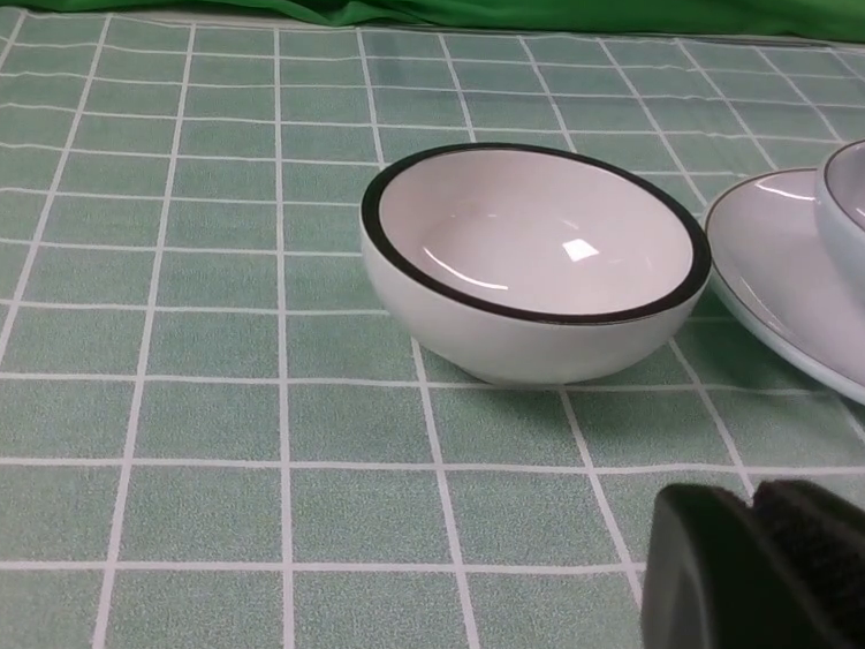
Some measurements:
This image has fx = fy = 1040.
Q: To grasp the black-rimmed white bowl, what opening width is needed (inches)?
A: Approximately 4.2 inches.
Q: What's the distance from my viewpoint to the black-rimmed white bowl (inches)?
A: 14.7 inches, roughly.
